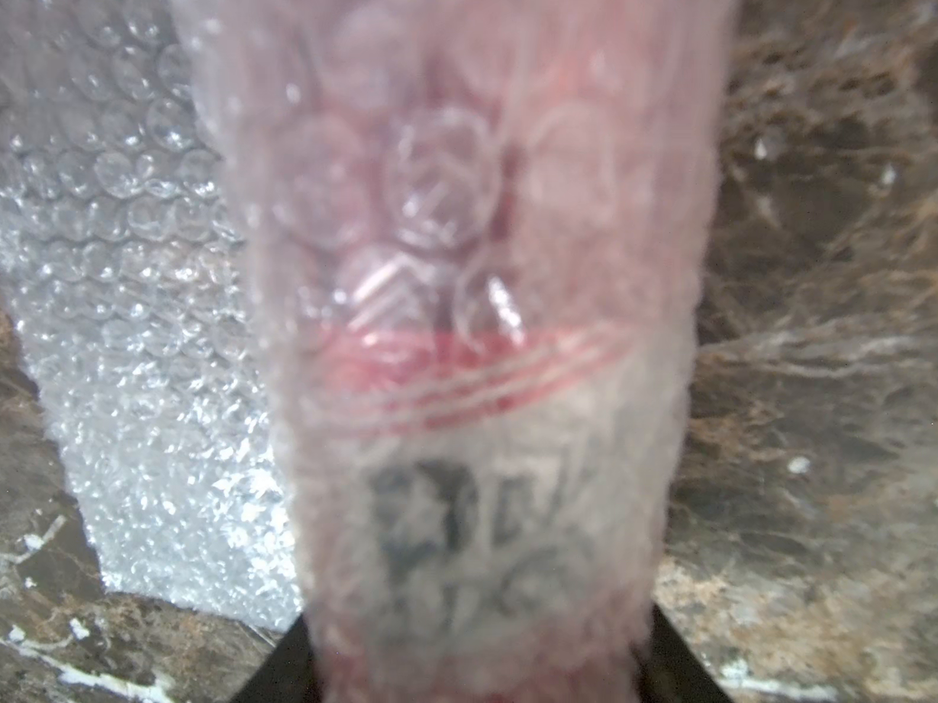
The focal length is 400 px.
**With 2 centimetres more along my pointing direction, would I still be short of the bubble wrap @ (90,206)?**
Yes

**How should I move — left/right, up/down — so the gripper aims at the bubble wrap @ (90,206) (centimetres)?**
10.1 centimetres to the left, 7.2 centimetres up

